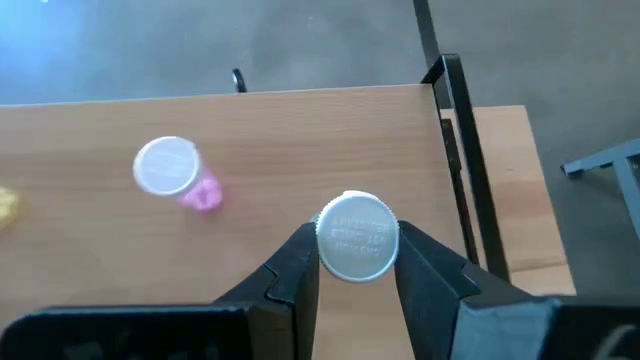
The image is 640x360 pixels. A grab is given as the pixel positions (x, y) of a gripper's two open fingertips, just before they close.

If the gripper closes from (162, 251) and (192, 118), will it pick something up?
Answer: Yes

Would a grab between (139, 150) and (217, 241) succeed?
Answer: Yes

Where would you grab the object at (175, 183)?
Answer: [[156, 221], [222, 146]]

